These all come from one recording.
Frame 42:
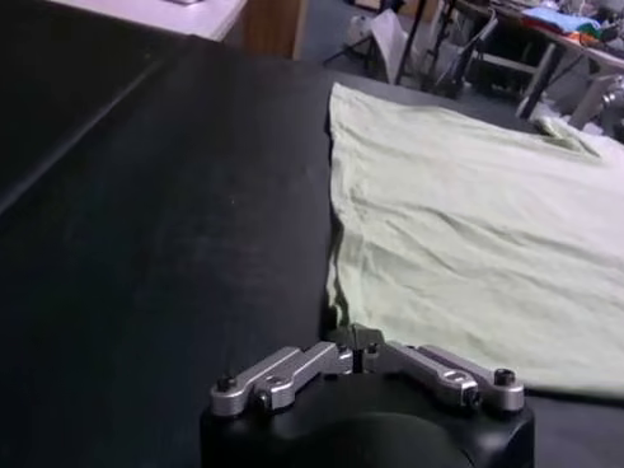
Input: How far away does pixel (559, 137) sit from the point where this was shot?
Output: 60.5cm
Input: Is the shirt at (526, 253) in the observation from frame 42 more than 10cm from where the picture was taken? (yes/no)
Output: Yes
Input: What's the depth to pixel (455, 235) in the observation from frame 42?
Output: 33.7cm
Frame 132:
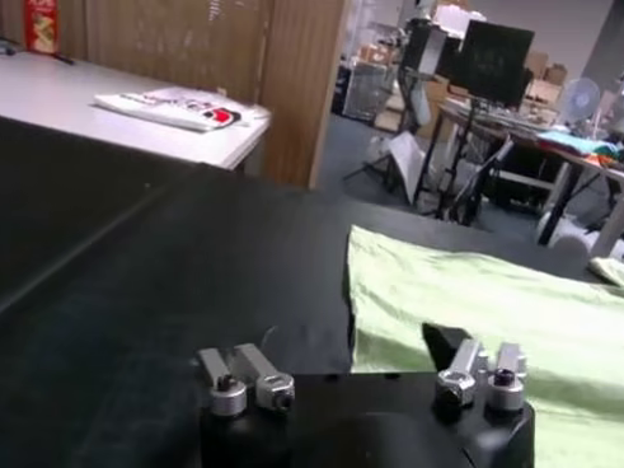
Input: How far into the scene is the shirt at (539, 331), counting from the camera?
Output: 35.9cm
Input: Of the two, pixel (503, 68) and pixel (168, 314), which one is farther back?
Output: Pixel (503, 68)
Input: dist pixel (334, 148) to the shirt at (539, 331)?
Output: 411.5cm
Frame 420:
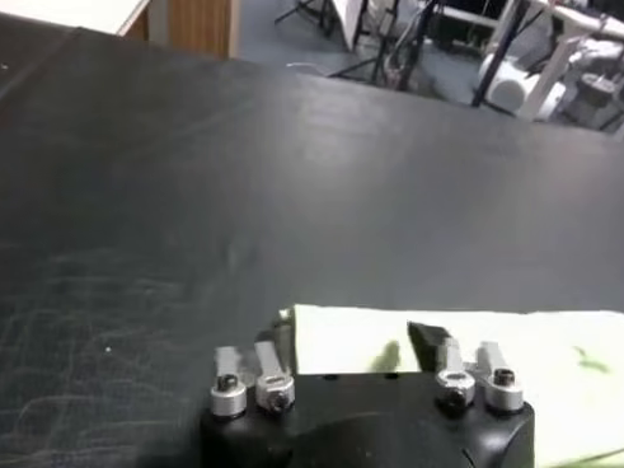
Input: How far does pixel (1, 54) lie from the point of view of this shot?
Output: 38.3cm
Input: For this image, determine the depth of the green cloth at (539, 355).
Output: 24.9cm
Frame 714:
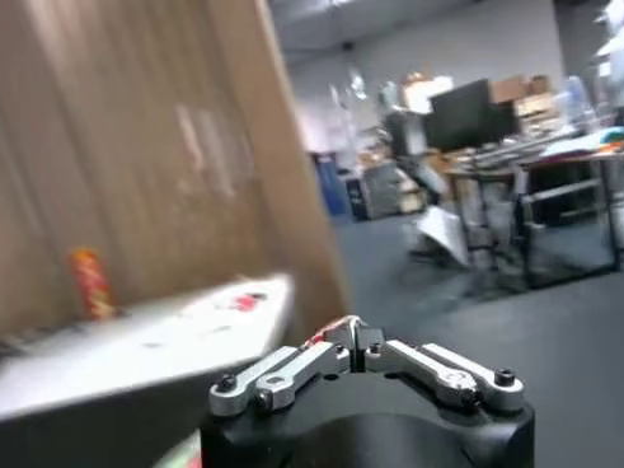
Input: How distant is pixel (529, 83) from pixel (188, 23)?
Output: 648.6cm
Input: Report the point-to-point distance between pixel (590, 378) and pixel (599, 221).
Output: 355.4cm
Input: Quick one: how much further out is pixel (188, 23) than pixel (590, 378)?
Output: 90.3cm
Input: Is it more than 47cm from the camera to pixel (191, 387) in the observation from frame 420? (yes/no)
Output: No
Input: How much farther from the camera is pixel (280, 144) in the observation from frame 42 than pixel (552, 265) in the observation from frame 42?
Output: 7.2cm
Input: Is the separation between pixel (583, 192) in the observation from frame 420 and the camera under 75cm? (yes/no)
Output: Yes
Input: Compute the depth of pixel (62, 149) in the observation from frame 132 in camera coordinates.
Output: 51.1cm
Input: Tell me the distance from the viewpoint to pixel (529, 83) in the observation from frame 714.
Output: 628.1cm
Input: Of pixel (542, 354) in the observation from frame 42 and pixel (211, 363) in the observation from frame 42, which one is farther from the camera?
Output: Pixel (542, 354) in the observation from frame 42
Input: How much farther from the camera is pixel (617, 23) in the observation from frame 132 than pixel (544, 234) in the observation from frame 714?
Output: 296.0cm
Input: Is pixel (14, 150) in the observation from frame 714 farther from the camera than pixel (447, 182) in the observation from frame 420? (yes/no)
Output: Yes
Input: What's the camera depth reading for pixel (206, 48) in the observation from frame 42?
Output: 55.8cm
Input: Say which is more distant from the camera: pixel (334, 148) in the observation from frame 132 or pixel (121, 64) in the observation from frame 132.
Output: Pixel (334, 148) in the observation from frame 132
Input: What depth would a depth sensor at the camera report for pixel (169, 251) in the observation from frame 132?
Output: 35.7cm
